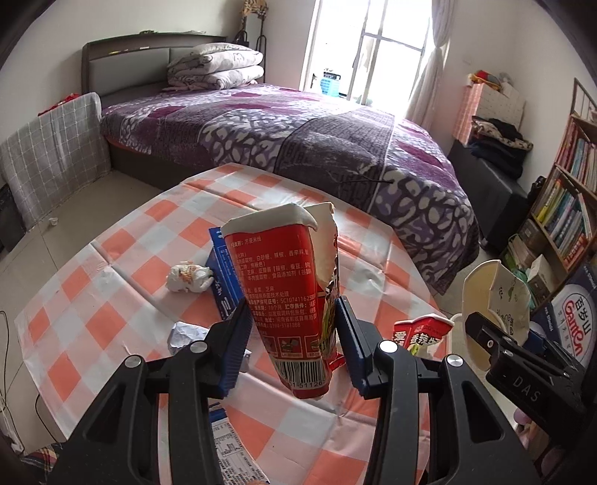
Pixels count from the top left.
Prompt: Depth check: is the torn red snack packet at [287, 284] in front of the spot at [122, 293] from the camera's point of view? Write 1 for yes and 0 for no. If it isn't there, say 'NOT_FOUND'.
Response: 1

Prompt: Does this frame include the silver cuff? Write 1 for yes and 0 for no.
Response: 0

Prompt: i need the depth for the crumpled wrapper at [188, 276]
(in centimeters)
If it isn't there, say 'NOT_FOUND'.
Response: It's roughly 27.7 cm from the lens.

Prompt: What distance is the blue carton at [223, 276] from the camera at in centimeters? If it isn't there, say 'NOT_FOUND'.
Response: I'd estimate 27.9 cm.

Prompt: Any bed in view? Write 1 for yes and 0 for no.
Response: 1

